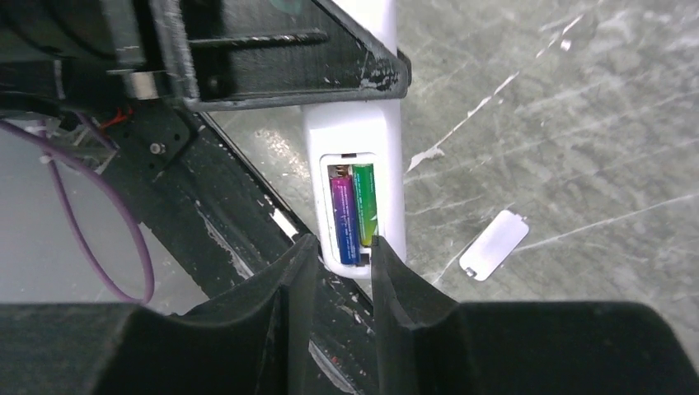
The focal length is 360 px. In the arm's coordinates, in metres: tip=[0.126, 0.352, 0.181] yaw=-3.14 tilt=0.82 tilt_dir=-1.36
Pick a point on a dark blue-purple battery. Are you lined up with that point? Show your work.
Dark blue-purple battery: pixel (340, 183)
Spot straight below the gripper: (355, 231)
Gap right in the picture ≈ -0.006 m
Gap up in the picture ≈ 0.023 m
Picture right, in the arm's axes = (cos(yaw), sin(yaw)) = (cos(-3.14), sin(-3.14)) = (-1.000, -0.002)
Picture up, in the arm's axes = (-sin(yaw), cos(yaw)) = (0.002, -1.000)
Move = gap right × picture right + gap up × picture up = -0.006 × (-1.000, -0.002) + 0.023 × (0.002, -1.000) = (0.006, -0.023) m
New position = tip + move = (0.126, 0.352) + (0.006, -0.023) = (0.132, 0.329) m
Length of the move = √(0.006² + (-0.023)²) = 0.024 m
Lined up (within 0.02 m)? 0.024 ≥ 0.02, so no
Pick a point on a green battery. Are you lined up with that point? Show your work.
Green battery: pixel (363, 170)
Spot straight below the gripper: (355, 231)
Gap right in the picture ≈ 0.005 m
Gap up in the picture ≈ 0.029 m
Picture right, in the arm's axes = (cos(yaw), sin(yaw)) = (cos(-3.14), sin(-3.14)) = (-1.000, -0.002)
Picture up, in the arm's axes = (-sin(yaw), cos(yaw)) = (0.002, -1.000)
Move = gap right × picture right + gap up × picture up = 0.005 × (-1.000, -0.002) + 0.029 × (0.002, -1.000) = (-0.005, -0.029) m
New position = tip + move = (0.126, 0.352) + (-0.005, -0.029) = (0.121, 0.323) m
Length of the move = √((-0.005)² + (-0.029)²) = 0.029 m
Lined up (within 0.02 m)? 0.029 ≥ 0.02, so no
